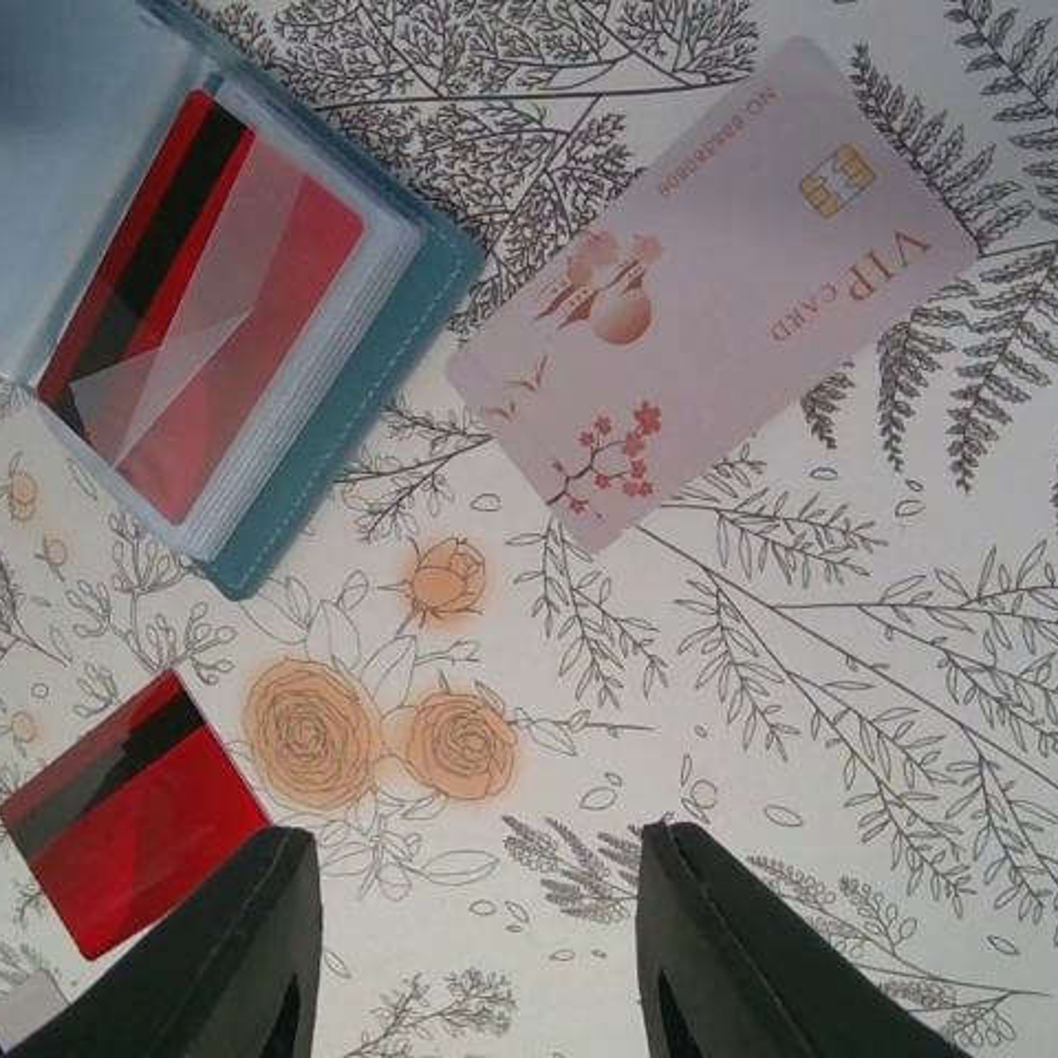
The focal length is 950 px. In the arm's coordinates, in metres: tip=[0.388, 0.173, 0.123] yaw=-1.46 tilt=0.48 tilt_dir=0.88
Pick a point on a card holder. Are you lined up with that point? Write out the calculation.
Card holder: at (146, 232)
Spot straight below the gripper: (681, 643)
Gap right in the image ~ -0.120 m
Gap up in the image ~ 0.093 m
Image right, in the arm's axes = (cos(yaw), sin(yaw)) = (cos(-1.46), sin(-1.46)) = (0.111, -0.994)
Image up, in the arm's axes = (-sin(yaw), cos(yaw)) = (0.994, 0.111)
Move = gap right * image right + gap up * image up = -0.120 * (0.111, -0.994) + 0.093 * (0.994, 0.111) = (0.079, 0.130) m
Goal = tip + move = (0.388, 0.173) + (0.079, 0.130) = (0.467, 0.303) m
Length of the move = sqrt(0.079**2 + 0.130**2) = 0.152 m
Lined up (within 0.02 m)? 0.152 >= 0.02, so no
